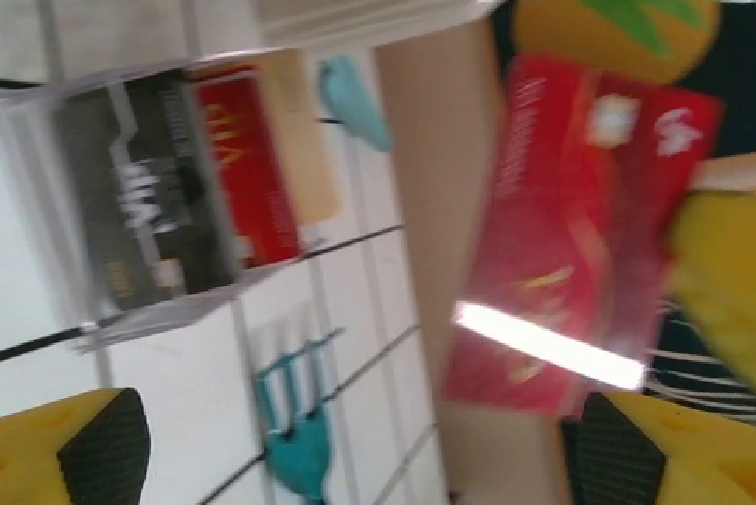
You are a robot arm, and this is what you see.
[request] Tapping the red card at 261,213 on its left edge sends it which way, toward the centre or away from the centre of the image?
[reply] toward the centre
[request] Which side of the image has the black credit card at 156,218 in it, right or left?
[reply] left
